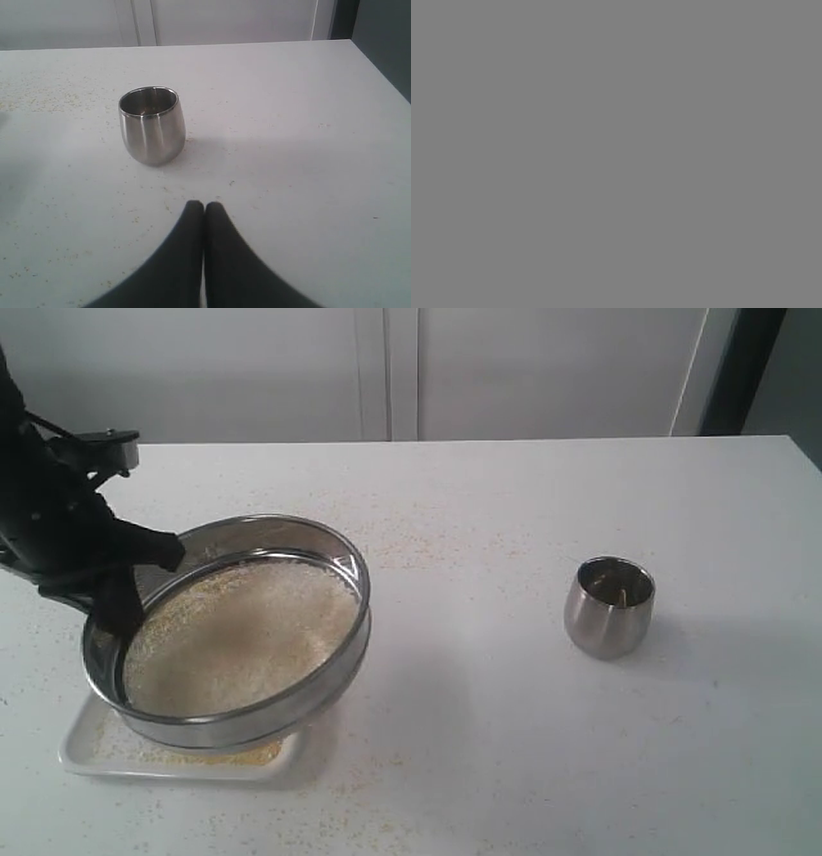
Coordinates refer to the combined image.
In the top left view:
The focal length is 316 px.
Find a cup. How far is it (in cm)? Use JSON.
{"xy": [152, 128], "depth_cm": 35.3}
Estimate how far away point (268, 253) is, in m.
0.288
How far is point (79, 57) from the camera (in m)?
0.690
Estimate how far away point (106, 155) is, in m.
0.417
